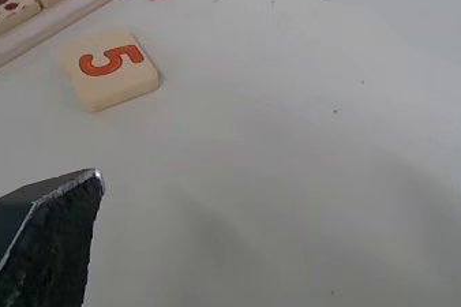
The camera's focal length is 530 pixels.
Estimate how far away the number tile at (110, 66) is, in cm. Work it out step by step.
Physical size ≈ 2.6 cm
Endpoints: (71, 81), (144, 55)
Size in the image = √((144 − 71)² + (81 − 55)²) = 77 px
Depth = focal length × physical size / size in the image = 530 × 2.6 / 77 = 17.9 cm
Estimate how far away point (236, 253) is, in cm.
13.6
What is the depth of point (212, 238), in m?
0.139
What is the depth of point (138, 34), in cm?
20.1
